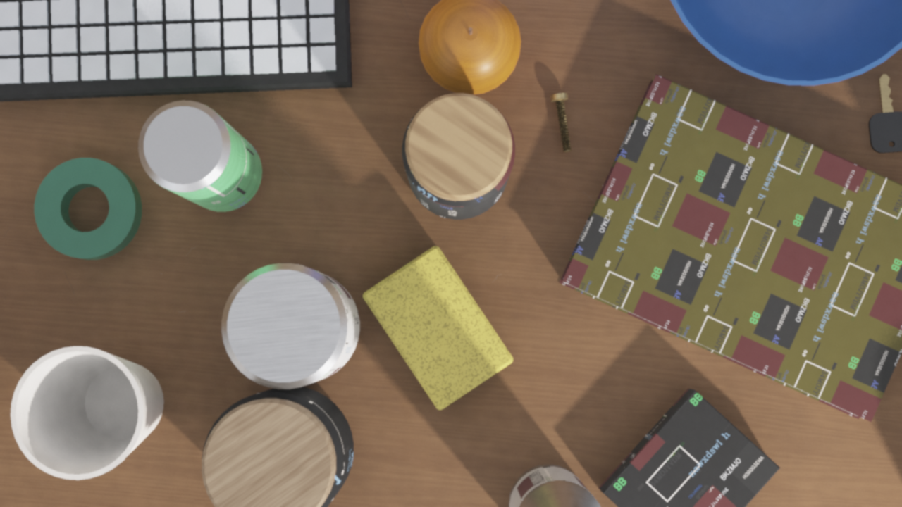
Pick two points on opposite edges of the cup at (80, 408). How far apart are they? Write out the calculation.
Physical size ≈ 8.0 cm
Endpoints: (29, 460), (128, 361)
Size in pixels = √((128 − 29)² + (460 − 361)²) = 140 px
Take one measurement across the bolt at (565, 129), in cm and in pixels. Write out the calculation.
Physical size ≈ 3.9 cm
Endpoints: (558, 93), (569, 150)
Size in pixels = √((569 − 558)² + (150 − 93)²) = 58 px
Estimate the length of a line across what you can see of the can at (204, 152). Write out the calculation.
Physical size ≈ 5.0 cm
Endpoints: (170, 190), (230, 125)
Size in pixels = √((230 − 170)² + (190 − 125)²) = 88 px
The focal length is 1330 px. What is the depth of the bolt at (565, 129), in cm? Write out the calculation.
Depth = focal length × physical size ÷ size in pixels = 1330 × 3.9 ÷ 58 = 89.4 cm
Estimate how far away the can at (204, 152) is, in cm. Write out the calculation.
Depth = focal length × physical size ÷ size in pixels = 1330 × 5.0 ÷ 88 = 75.6 cm
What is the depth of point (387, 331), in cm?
85.7
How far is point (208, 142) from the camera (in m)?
0.757
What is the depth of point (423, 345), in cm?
85.6
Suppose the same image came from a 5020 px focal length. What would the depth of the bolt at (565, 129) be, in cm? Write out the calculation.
Depth = focal length × physical size ÷ size in pixels = 5020 × 3.9 ÷ 58 = 337.6 cm
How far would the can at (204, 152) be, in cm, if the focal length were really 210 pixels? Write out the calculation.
Depth = focal length × physical size ÷ size in pixels = 210 × 5.0 ÷ 88 = 11.9 cm
